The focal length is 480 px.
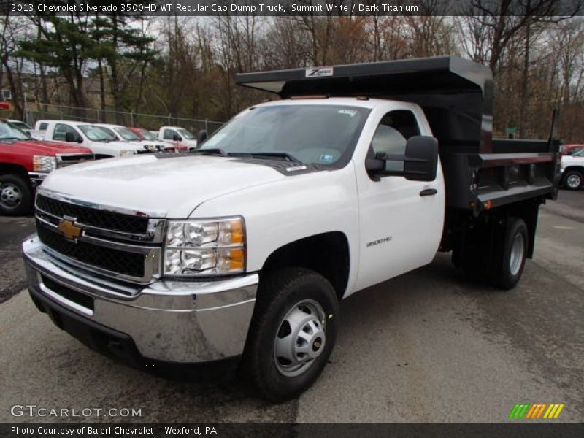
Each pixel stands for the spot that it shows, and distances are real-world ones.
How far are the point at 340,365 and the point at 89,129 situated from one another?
13.5 m

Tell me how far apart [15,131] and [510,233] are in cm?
942

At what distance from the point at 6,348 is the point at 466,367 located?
355 centimetres

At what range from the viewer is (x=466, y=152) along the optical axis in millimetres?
4758

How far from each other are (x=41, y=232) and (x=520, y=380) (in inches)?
141

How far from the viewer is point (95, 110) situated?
30.6 m

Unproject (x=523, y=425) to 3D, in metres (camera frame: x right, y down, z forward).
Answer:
(1.44, 1.28, 3.01)

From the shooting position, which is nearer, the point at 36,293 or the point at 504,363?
the point at 36,293

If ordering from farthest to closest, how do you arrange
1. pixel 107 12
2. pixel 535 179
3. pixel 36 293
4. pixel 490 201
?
1. pixel 107 12
2. pixel 535 179
3. pixel 490 201
4. pixel 36 293

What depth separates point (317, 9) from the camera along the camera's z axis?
2945 cm

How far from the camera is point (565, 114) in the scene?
39.2m

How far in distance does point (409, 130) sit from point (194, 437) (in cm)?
306

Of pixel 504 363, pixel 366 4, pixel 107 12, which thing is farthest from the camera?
pixel 107 12

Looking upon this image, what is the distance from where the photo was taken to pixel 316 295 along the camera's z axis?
3141mm

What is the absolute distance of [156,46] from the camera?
3859 cm

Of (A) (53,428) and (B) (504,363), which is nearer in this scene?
(A) (53,428)

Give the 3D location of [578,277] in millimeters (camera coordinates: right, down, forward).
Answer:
(3773, 764, 6371)

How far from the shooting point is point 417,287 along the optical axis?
5.69 metres

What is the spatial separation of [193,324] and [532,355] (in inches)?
116

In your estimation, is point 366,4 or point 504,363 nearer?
point 504,363

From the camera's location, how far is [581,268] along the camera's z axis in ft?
22.5

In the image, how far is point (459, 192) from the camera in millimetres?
4547

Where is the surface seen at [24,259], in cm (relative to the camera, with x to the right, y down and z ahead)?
(-184, 28, 333)
